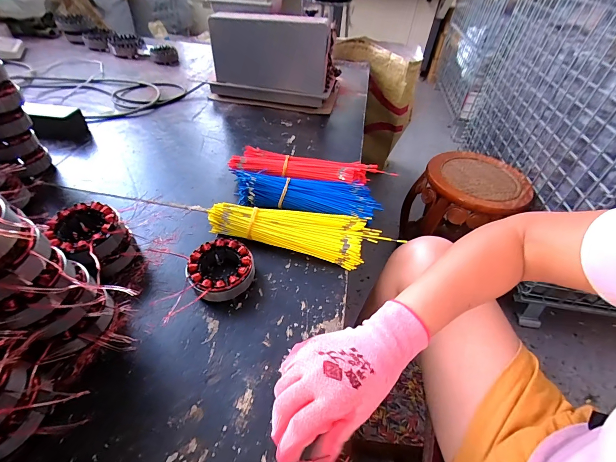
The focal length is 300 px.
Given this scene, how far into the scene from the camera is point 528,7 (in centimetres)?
112.6

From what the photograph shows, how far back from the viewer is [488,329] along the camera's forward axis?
42.5 cm

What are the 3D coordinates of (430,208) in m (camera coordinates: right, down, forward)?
(0.405, -0.073, 0.996)

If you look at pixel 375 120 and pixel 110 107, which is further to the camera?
pixel 375 120

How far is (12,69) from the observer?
0.892m

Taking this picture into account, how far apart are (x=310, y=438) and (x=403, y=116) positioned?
1292 millimetres

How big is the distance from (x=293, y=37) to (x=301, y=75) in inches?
5.00

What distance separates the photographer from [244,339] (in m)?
0.376

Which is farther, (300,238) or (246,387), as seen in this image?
(300,238)

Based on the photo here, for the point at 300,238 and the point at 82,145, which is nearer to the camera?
the point at 300,238

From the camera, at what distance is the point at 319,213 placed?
0.496 m

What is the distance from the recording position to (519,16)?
3.840 ft

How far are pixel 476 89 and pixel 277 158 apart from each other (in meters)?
1.587

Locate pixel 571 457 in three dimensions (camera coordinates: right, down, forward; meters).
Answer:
(0.233, 0.201, 0.267)

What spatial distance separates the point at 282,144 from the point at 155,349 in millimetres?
499

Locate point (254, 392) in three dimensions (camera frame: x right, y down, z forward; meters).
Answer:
(-0.059, 0.178, 0.334)

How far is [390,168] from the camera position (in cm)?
165.6

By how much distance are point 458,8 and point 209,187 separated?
241.8 centimetres

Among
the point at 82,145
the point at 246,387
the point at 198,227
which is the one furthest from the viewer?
the point at 82,145

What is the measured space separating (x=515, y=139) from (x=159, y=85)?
1.199 m

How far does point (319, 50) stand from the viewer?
0.762 metres

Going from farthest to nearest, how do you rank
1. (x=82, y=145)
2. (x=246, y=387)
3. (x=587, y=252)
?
(x=82, y=145), (x=246, y=387), (x=587, y=252)

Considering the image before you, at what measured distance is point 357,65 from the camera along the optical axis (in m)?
1.100
